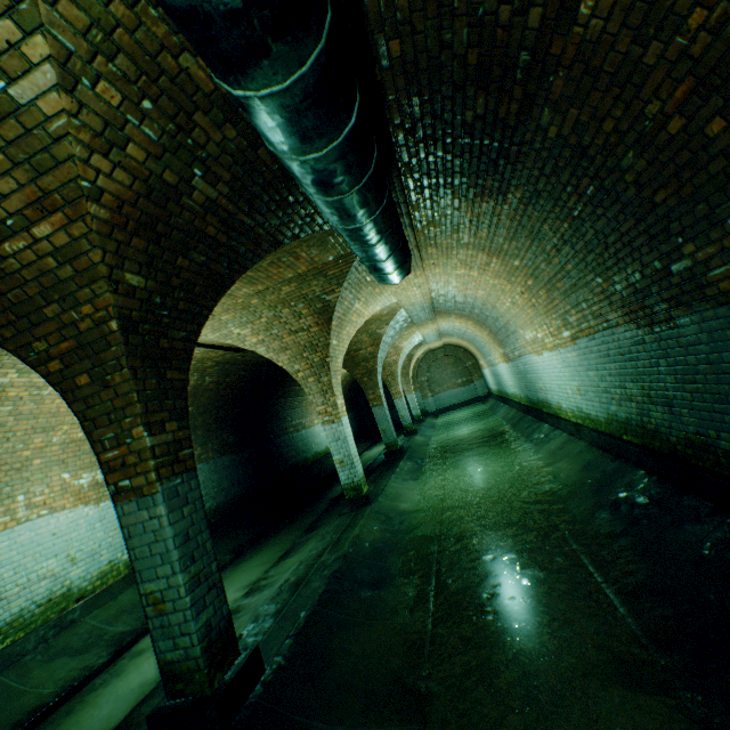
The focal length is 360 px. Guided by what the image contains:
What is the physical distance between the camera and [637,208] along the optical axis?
316 centimetres

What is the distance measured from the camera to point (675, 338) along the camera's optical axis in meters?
3.48

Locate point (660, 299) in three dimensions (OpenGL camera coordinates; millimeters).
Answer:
(2807, 622, -3461)

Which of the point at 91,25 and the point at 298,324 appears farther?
the point at 298,324

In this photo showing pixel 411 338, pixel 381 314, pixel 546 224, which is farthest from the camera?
pixel 411 338

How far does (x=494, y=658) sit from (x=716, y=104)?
4.28 metres

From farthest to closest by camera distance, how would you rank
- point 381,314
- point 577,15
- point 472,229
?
point 381,314 > point 472,229 > point 577,15

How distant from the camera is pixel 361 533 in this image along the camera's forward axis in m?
6.06

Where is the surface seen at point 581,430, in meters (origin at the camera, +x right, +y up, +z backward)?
(4.25, -1.29, -7.18)

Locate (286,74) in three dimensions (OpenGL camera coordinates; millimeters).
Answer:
(-340, 1263, -1588)

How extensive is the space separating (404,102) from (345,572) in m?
5.37

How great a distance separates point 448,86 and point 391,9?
2.62ft

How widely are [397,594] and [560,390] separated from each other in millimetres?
5729

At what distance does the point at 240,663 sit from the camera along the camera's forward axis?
3.05 metres

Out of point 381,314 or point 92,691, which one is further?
point 381,314

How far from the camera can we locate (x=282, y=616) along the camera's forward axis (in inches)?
162

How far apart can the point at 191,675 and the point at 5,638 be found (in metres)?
5.16

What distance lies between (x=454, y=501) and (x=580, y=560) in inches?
141

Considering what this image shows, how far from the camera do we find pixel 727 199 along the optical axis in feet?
7.79

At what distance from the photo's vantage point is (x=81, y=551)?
22.5 ft

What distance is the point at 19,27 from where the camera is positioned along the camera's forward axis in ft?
5.75

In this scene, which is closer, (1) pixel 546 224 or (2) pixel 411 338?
(1) pixel 546 224

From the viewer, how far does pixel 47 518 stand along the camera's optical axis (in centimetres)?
650
